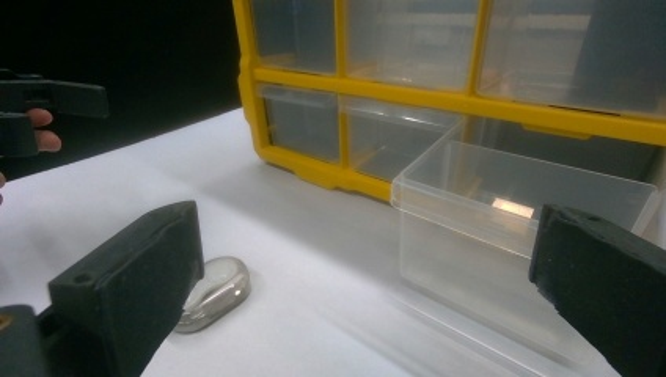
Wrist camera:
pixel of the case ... (214, 292)
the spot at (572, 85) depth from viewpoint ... 0.211 metres
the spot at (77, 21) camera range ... 0.441 metres
